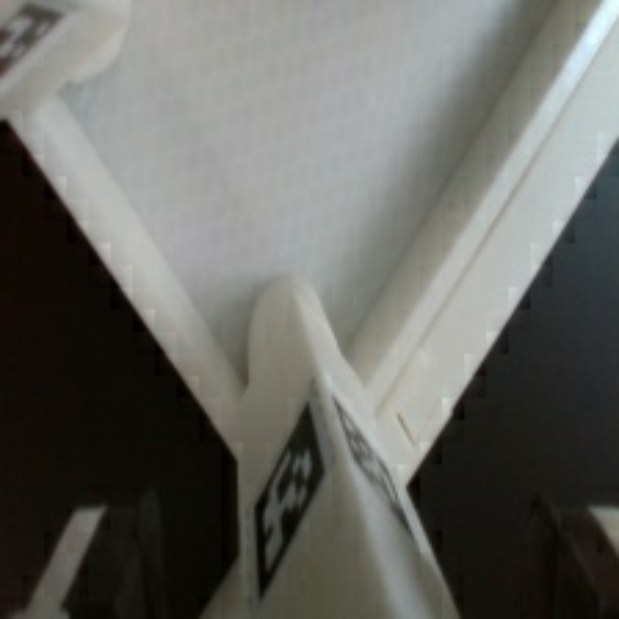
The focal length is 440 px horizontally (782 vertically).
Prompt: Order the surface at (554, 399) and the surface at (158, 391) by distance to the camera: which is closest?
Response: The surface at (158, 391)

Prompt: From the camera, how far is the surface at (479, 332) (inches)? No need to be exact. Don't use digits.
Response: Seven inches

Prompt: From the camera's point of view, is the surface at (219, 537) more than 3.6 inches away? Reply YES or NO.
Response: YES

